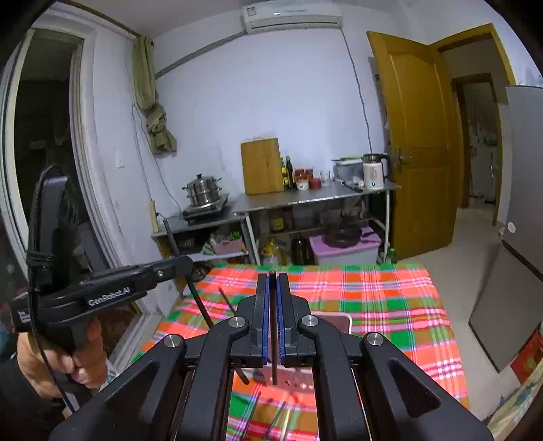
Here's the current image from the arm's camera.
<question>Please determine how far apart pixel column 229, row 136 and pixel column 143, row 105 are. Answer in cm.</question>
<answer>81</answer>
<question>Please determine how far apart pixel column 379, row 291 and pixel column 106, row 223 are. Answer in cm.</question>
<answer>145</answer>
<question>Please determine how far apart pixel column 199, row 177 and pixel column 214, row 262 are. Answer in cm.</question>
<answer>66</answer>
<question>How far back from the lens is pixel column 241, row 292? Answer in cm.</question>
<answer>61</answer>
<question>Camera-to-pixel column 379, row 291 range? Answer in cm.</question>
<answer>50</answer>
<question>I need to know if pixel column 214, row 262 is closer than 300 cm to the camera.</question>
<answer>Yes.</answer>
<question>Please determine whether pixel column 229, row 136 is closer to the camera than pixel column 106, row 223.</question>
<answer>No.</answer>
